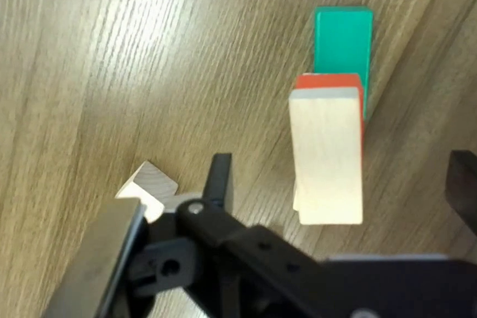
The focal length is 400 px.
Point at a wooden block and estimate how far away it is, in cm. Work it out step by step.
Position in the image: (323, 107)
Edges: (294, 157), (361, 155)
Size in pixels = sqrt((361 - 294)^2 + (157 - 155)^2) = 67 px
Physical size ≈ 3.0 cm
Distance from the camera = focal length * physical size / size in pixels = 400 * 3.0 / 67 = 17.9 cm
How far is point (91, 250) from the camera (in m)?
0.094
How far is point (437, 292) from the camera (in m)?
0.082
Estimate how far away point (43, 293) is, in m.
0.329
